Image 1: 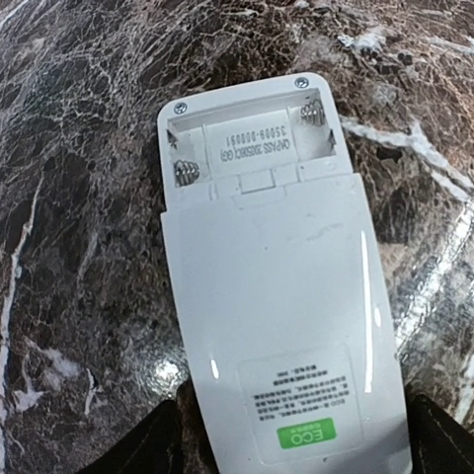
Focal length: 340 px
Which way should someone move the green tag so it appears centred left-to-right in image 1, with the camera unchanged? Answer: left
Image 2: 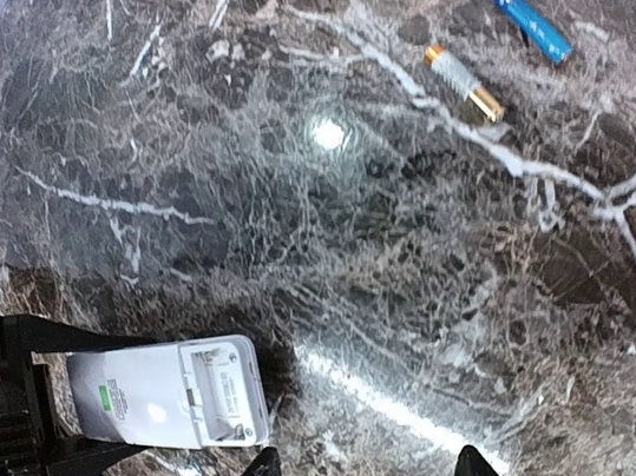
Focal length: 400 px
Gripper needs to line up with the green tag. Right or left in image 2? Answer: left
